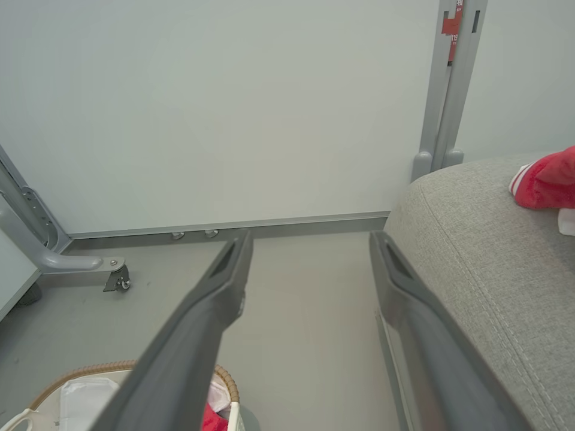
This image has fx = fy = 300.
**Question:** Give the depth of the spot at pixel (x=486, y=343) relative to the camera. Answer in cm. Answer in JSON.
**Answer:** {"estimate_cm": 21.9}

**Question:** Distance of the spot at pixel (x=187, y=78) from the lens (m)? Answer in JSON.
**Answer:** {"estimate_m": 0.576}

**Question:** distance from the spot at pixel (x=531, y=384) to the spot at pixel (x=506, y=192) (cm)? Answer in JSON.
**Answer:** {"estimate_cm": 20.0}

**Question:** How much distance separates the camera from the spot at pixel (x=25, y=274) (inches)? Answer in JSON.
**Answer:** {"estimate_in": 27.0}

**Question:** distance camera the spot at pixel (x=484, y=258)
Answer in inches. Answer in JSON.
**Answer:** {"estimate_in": 10.2}

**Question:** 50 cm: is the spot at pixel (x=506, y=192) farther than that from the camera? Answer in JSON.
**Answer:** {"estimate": false}

